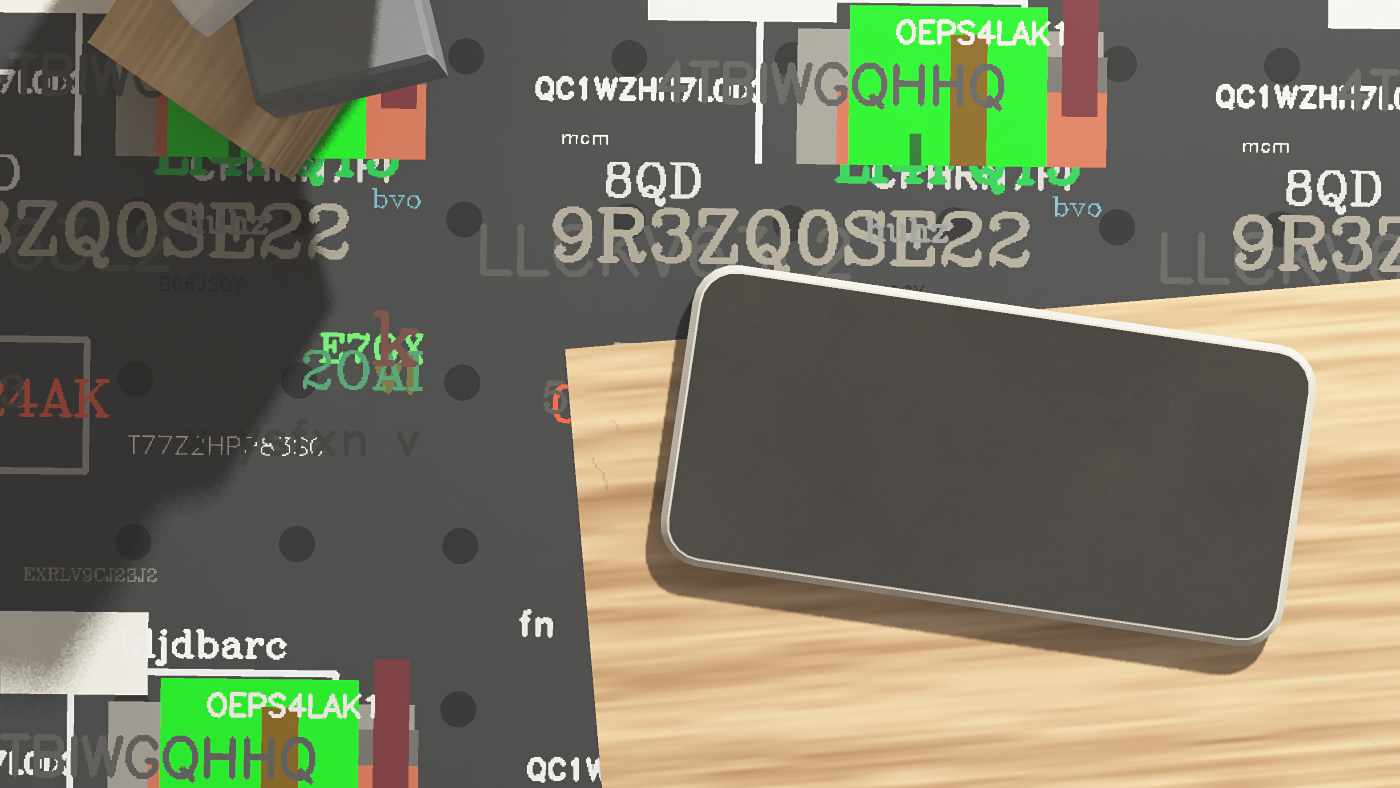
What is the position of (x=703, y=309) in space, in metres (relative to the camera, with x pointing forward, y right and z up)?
(0.841, 0.001, 0.020)

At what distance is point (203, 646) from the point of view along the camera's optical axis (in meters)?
0.85

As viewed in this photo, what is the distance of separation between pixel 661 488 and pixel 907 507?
0.06m

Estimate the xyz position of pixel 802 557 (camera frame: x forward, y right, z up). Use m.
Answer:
(0.841, 0.024, -0.038)

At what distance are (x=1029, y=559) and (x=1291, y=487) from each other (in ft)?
0.21

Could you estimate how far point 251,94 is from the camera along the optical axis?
0.80 m

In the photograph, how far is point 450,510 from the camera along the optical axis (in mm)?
849

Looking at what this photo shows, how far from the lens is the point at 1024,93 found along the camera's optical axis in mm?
850

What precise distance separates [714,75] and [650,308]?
5.7 centimetres

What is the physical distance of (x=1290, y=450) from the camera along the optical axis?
2.760ft

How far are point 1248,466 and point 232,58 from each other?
0.25 m

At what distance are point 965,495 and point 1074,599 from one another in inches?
1.38

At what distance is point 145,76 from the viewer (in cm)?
80.3

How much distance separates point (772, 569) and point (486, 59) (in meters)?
0.14

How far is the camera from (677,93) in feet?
2.79

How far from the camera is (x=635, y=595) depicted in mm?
849

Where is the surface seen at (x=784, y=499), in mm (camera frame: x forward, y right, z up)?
(841, 20, -25)

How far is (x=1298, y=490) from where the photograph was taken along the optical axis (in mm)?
842
